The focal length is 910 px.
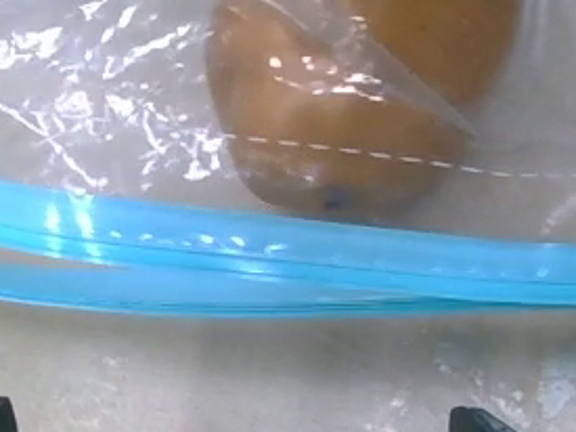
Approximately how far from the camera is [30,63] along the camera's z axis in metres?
0.25

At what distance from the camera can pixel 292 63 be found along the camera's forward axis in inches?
7.48

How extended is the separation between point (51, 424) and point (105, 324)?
0.03m

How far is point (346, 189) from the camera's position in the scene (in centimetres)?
19.5

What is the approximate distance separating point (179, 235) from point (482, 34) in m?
0.07

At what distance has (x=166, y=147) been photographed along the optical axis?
23.6 centimetres

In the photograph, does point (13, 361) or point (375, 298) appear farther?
point (13, 361)

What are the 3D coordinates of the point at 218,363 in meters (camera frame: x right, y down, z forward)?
(-0.017, 0.036, 0.219)

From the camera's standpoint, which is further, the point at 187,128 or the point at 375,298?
the point at 187,128

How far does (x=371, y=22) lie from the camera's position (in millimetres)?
186

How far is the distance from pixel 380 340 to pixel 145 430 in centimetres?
6.1

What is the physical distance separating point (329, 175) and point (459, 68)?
3.4 centimetres

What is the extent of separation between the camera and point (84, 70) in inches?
9.79

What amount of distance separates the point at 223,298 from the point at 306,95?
45mm

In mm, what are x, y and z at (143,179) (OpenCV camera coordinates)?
(-38, -9, 235)

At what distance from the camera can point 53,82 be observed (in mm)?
249

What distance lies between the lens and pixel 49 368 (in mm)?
227

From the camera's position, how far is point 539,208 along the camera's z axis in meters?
0.22

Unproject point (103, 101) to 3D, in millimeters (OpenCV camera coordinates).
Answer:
(-50, -30, 245)

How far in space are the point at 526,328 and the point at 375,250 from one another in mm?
52
